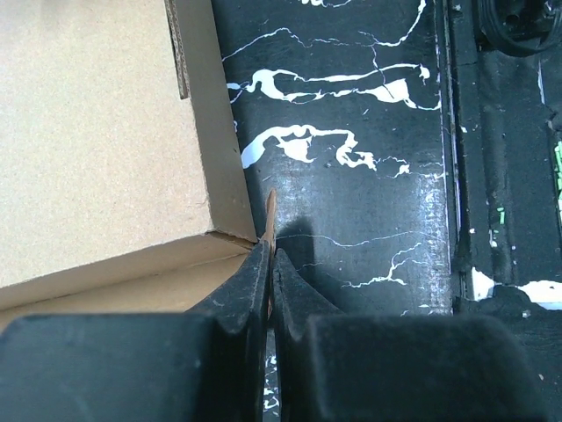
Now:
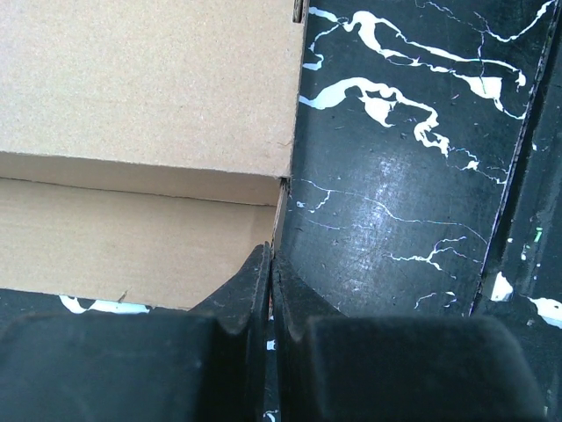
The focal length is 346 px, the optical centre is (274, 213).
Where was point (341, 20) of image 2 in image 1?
[243, 85]
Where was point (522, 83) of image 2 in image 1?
[426, 75]
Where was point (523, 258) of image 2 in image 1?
[494, 244]
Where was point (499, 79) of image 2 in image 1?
[402, 80]
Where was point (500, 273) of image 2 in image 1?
[473, 269]
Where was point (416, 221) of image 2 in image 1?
[365, 243]
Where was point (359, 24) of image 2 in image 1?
[259, 82]
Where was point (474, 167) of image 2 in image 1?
[406, 170]
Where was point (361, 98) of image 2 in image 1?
[279, 144]
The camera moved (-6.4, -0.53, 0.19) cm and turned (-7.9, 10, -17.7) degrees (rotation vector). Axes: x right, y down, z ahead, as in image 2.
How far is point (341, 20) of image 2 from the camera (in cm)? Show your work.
Match in image 1: (243, 85)
Lens distortion: small
With the camera's turn undone = (243, 85) rotated by (7.9, -10, 17.7) degrees = (230, 11)
Disparity in x = 230 - 341 = -111 px
Pixels from centre = 230 - 274 = -44 px
Depth = (focal length * move right - pixels from centre * move ahead) / disparity = (346 * (-6.4) - (-44) * 0.19) / (-111) = (-2214.4 - (-8.36)) / (-111) = -2206.04 / (-111) = 19.9 cm
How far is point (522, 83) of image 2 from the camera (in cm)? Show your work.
Match in image 1: (426, 75)
Lens distortion: small
With the camera's turn undone = (426, 75) rotated by (7.9, -10, 17.7) degrees = (406, 73)
Disparity in x = 406 - 522 = -116 px
Pixels from centre = 406 - 274 = 132 px
Depth = (focal length * move right - pixels from centre * move ahead) / disparity = (346 * (-6.4) - 132 * 0.19) / (-116) = (-2214.4 - 25.08) / (-116) = -2239.48 / (-116) = 19.3 cm
